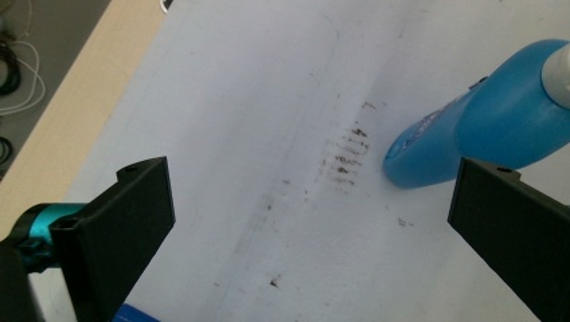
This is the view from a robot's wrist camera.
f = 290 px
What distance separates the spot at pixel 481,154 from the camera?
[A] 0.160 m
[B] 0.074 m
A
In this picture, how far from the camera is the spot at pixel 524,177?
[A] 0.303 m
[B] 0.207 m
A
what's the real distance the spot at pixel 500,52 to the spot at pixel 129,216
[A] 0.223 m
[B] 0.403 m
B
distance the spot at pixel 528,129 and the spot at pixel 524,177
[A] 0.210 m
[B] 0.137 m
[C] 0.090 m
A
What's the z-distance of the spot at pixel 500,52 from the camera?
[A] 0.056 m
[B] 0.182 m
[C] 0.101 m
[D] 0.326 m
D
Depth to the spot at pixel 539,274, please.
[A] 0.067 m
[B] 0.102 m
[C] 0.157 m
A
